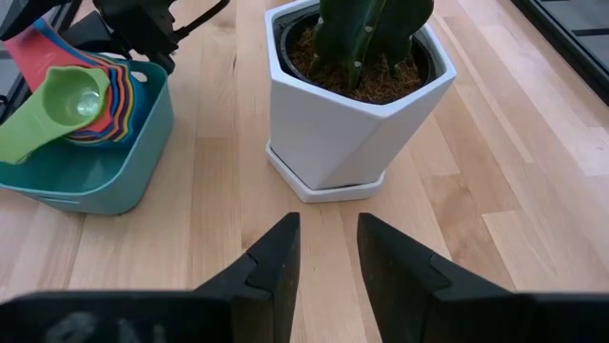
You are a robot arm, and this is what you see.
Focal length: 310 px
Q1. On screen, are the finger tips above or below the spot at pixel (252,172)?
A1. Below.

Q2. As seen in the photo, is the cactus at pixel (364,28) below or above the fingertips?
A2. Above.

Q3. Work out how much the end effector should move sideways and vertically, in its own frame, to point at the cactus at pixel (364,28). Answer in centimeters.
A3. 2.5 cm to the right, 7.0 cm up.

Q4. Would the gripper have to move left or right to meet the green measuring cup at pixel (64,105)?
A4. Left.

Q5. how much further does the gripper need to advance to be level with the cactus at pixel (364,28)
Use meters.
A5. 0.099 m.

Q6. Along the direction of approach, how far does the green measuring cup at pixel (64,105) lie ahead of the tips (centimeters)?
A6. 15.5 cm.

